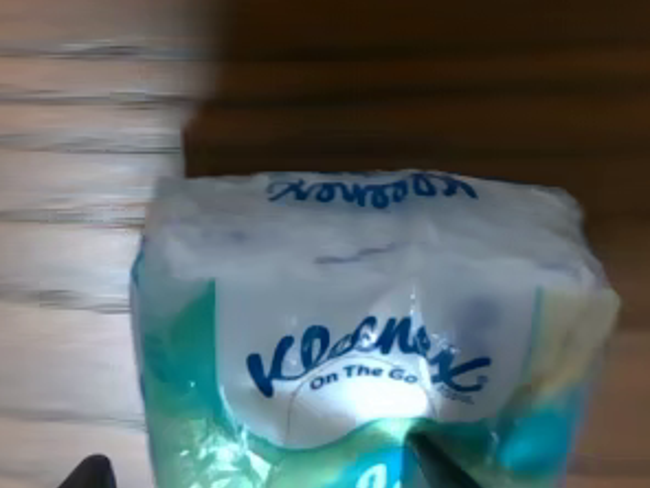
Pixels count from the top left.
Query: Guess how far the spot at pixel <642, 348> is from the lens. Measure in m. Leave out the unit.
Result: 0.112
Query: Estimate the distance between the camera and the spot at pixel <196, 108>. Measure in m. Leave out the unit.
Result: 0.092
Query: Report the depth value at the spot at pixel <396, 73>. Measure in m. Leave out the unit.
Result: 0.090
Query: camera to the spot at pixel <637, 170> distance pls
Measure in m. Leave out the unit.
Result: 0.097
